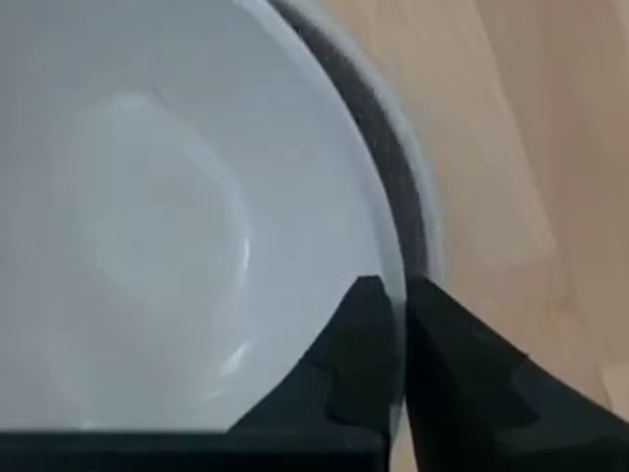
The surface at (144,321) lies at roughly 155 mm from the camera.
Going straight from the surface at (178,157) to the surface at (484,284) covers 130 mm.
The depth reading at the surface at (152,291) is 154 mm.
